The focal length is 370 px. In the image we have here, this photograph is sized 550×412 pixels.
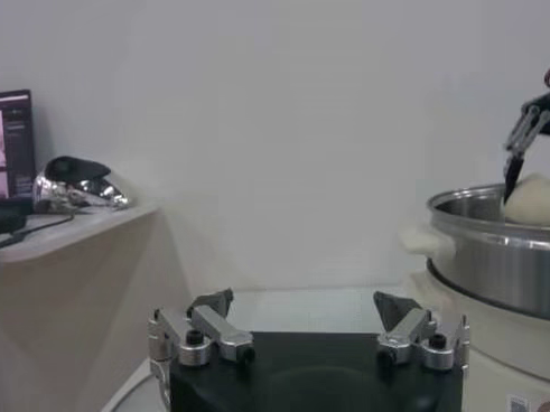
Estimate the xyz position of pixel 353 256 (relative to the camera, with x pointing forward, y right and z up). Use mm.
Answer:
(747, 161, -104)

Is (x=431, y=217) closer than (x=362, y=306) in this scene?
Yes

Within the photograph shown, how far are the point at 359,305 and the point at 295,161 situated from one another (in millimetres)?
304

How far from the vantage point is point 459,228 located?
1.085 feet

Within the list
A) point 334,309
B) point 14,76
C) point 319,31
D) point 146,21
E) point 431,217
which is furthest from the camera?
point 14,76

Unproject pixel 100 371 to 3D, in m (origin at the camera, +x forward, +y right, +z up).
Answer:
(0.919, -0.431, -0.408)

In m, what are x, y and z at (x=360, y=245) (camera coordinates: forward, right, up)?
(0.742, 0.173, -0.081)

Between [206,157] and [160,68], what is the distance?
20.8cm

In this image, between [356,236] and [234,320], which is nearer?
[234,320]

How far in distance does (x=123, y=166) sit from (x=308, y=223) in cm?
42.9

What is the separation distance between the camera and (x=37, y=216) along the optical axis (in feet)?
2.454

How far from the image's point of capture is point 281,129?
74.9 cm

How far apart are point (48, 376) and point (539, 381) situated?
1077 millimetres

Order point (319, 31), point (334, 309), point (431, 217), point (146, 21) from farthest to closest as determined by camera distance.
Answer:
point (146, 21)
point (319, 31)
point (334, 309)
point (431, 217)

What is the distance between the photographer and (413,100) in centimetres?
69.0

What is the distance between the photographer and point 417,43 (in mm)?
678

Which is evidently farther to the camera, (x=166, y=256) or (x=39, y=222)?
(x=166, y=256)

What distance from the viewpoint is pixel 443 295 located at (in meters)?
0.356

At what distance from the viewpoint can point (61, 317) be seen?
92.1 centimetres

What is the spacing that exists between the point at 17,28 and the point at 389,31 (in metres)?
0.806

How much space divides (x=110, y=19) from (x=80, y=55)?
0.341ft

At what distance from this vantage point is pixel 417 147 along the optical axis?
0.699 metres

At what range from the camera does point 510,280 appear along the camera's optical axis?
0.954 ft
